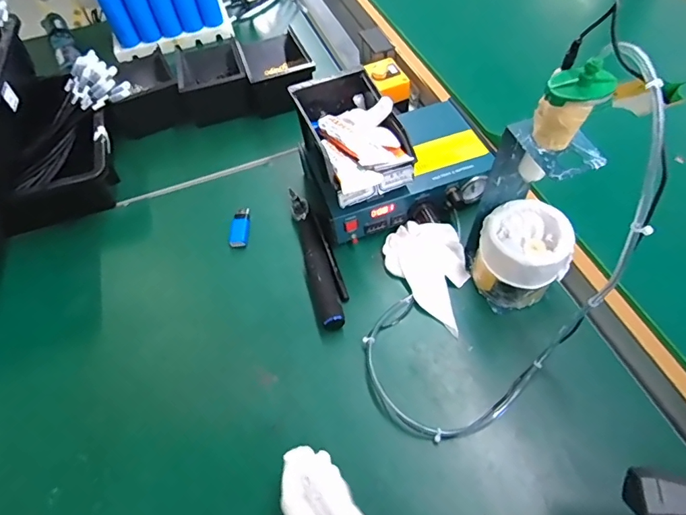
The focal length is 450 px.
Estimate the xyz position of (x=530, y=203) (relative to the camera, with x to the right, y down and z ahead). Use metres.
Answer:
(0.203, -0.059, 0.487)

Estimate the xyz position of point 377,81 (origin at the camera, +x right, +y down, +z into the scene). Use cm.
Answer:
(5.5, -28.4, 72.4)

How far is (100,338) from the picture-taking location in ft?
1.753

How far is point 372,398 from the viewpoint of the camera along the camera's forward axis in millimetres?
474

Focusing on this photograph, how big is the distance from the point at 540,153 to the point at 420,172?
22.5 cm

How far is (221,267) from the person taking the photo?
1.945ft

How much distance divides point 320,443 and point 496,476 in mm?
171

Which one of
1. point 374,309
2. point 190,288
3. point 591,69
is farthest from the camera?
point 190,288

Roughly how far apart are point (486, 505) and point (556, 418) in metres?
0.110

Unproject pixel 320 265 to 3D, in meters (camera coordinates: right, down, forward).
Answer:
(-0.027, 0.010, 0.546)

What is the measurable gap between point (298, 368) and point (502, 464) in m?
0.227

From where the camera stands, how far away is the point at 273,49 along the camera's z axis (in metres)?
0.818

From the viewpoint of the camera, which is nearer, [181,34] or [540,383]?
[540,383]

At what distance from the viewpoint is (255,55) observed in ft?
2.716

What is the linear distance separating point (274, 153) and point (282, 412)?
38.2 cm

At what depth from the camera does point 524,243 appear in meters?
0.496

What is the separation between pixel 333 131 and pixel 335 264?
6.48 inches

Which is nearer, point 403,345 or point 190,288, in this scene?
point 403,345

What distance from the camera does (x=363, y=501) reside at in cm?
42.4

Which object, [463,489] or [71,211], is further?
[71,211]

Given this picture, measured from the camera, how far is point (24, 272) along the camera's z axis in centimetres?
60.1

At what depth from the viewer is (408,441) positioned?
0.449 metres

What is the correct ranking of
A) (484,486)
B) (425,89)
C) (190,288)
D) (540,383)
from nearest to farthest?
1. (484,486)
2. (540,383)
3. (190,288)
4. (425,89)
